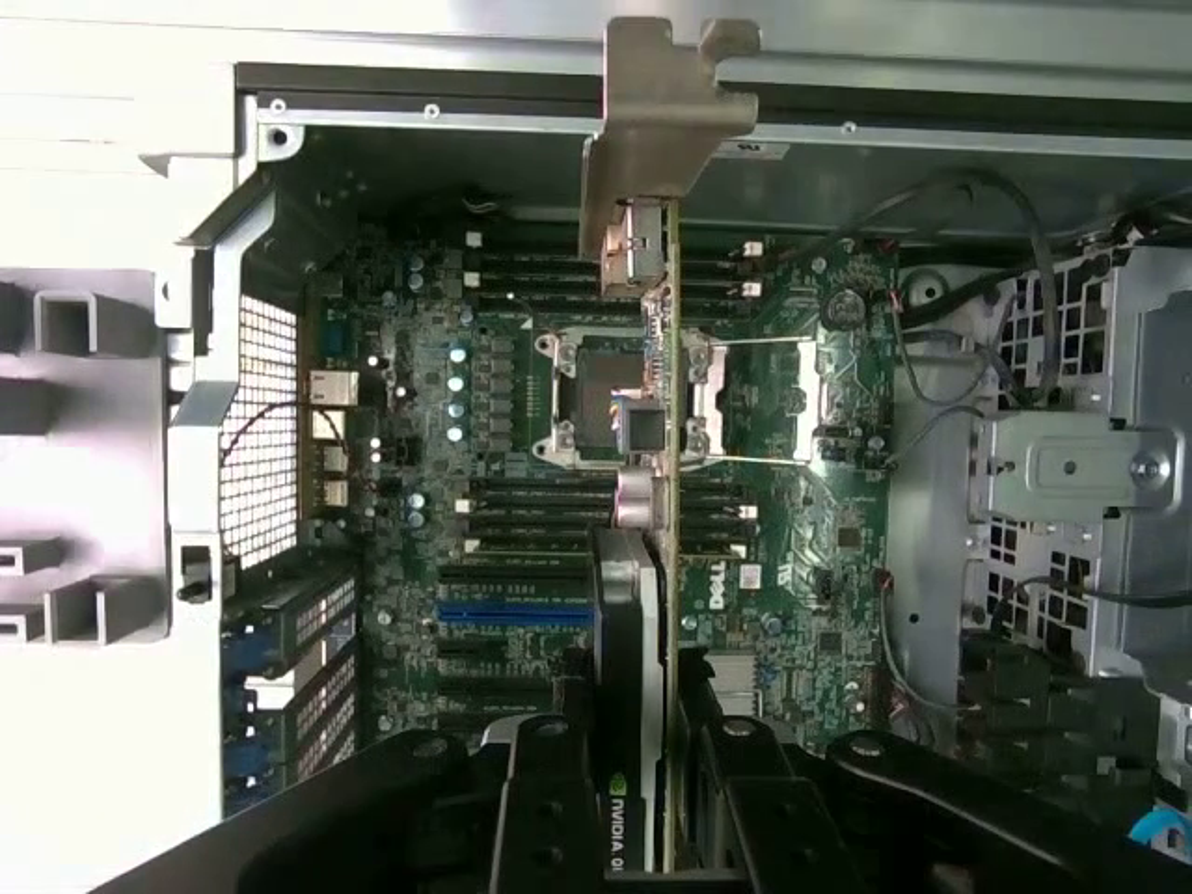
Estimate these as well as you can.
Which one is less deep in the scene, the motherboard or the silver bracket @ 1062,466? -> silver bracket
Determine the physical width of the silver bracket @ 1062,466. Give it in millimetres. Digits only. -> 48
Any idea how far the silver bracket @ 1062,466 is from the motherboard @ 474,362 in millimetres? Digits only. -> 285
